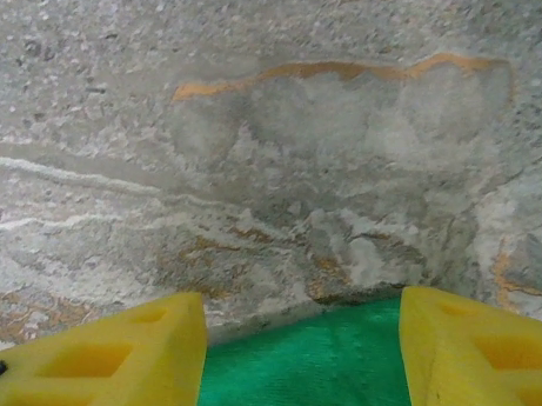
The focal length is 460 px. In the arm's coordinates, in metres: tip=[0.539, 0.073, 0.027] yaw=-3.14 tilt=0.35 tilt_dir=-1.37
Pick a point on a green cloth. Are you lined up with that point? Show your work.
Green cloth: at (332, 366)
Spot straight below the gripper: (304, 298)
Error right in the image ≈ 0.006 m
Error up in the image ≈ -0.015 m
Image right, in the arm's axes = (cos(yaw), sin(yaw)) = (cos(-3.14), sin(-3.14)) = (-1.000, -0.002)
Image up, in the arm's axes = (-sin(yaw), cos(yaw)) = (0.002, -1.000)
Move = error right * image right + error up * image up = 0.006 * (-1.000, -0.002) + (-0.015) * (0.002, -1.000) = (-0.006, 0.015) m
Target = tip + move = (0.539, 0.073) + (-0.006, 0.015) = (0.533, 0.088) m
Length of the move = sqrt((-0.006)^2 + 0.015^2) = 0.016 m
Lined up (within 0.02 m)? 0.016 < 0.02, so yes
